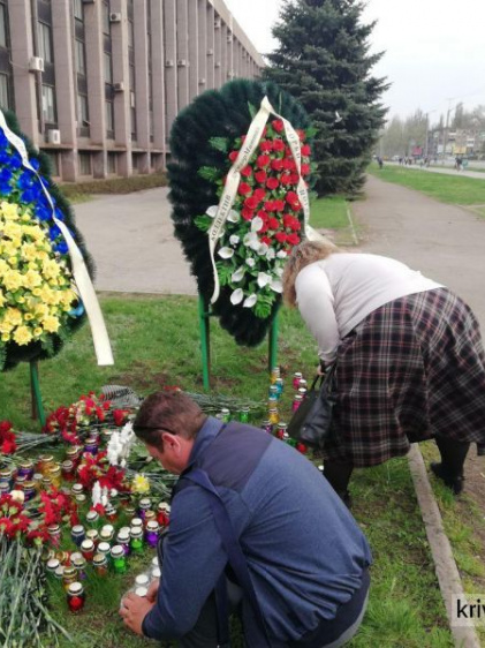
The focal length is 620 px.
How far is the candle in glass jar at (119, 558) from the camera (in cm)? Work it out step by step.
Endpoints: (118, 544), (119, 573)
True size ~ 13.6 cm
Size in the image = sqrt((119 - 118)**2 + (573 - 544)**2) = 29 px
Depth = focal length * true size / size in the image = 620 * 13.6 / 29 = 290.8 cm
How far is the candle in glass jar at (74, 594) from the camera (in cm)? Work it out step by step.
Endpoints: (76, 580), (76, 612)
True size ~ 13.8 cm
Size in the image = 612 - 580 = 32 px
Depth = focal length * true size / size in the image = 620 * 13.8 / 32 = 267.4 cm
